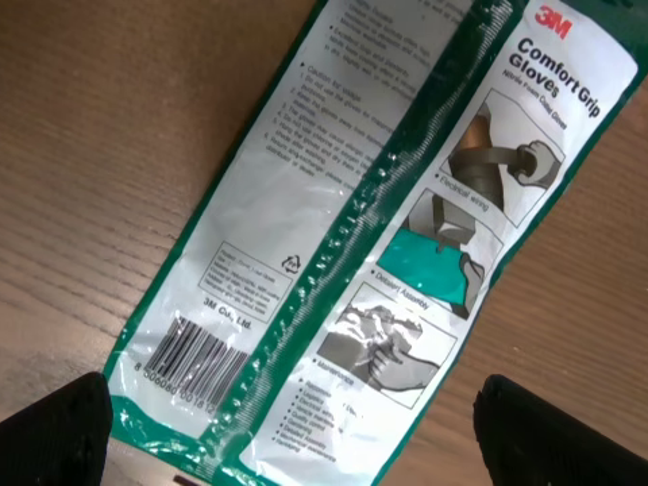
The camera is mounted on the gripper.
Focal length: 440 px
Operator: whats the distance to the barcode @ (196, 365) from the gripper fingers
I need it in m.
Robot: 0.106 metres.
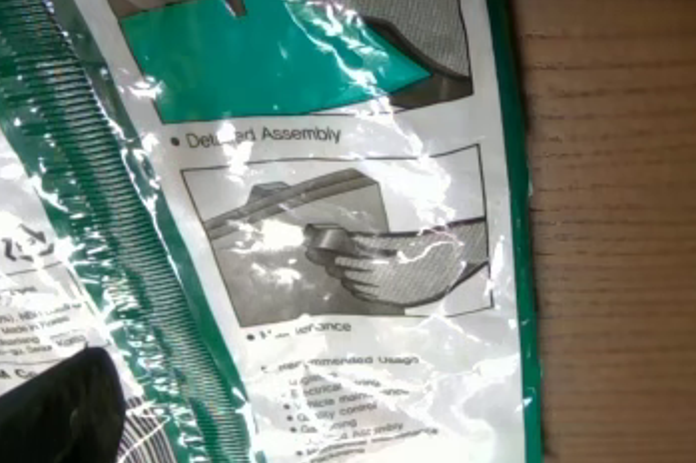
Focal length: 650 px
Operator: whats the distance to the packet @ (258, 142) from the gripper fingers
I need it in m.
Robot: 0.048 metres.
